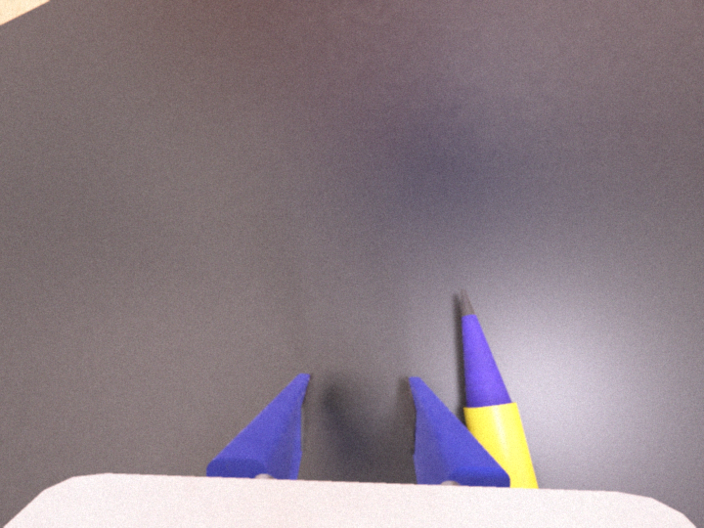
How far is the surface at x=591, y=169 from where the picture was taken (centimeters)? Roughly is fine.
approx. 16 cm

Checking: how far is the marker at pixel x=492, y=405 from my camera right now (centimeters)? Roughly is fine.
approx. 12 cm

How far away from the viewer does the surface at x=172, y=223 sit (centimeters)? Roughly is fine.
approx. 19 cm

Would you say the surface at x=579, y=482 or the surface at x=28, y=478 is farther from the camera?
the surface at x=28, y=478

what is distance between the surface at x=591, y=169 and the surface at x=579, y=482
Measure in centimeters. Roughly is fine.
approx. 12 cm

I want to know how far the surface at x=525, y=281 is from the camera. Measure in centimeters. Roughly is fine.
approx. 15 cm

